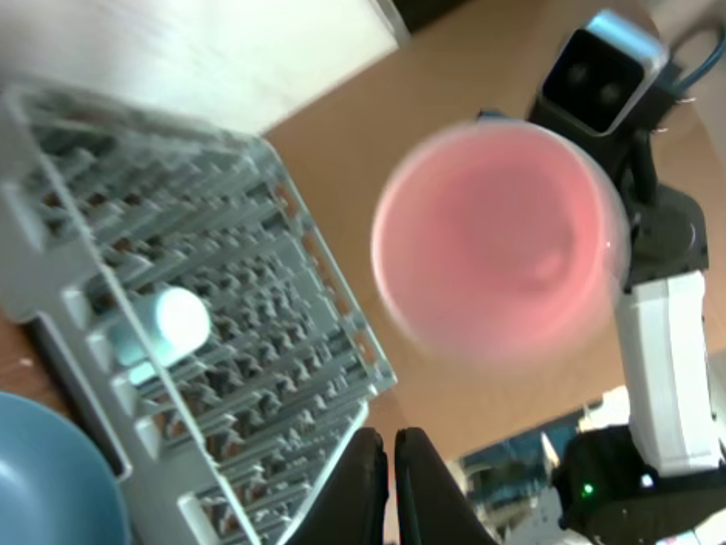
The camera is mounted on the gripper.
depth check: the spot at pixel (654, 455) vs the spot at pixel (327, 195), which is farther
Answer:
The spot at pixel (327, 195)
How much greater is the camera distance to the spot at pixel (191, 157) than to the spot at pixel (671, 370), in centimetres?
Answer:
33.1 cm
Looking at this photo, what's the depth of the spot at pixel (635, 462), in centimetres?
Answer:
42.5 cm
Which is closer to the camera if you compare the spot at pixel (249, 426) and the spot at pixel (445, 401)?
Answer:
The spot at pixel (249, 426)
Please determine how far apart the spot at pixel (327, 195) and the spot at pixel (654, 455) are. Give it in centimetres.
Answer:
79.4 cm
